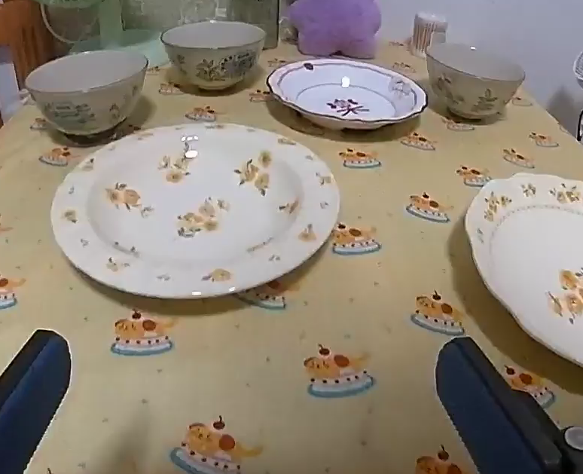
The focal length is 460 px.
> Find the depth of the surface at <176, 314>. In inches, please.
approximately 11.1 in
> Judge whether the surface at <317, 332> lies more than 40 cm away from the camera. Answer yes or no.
no
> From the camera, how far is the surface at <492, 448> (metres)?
approximately 0.082 m
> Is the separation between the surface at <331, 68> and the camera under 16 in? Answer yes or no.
no
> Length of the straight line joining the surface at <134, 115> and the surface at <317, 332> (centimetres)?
approximately 34.1 cm
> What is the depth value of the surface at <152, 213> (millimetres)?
approximately 346 mm
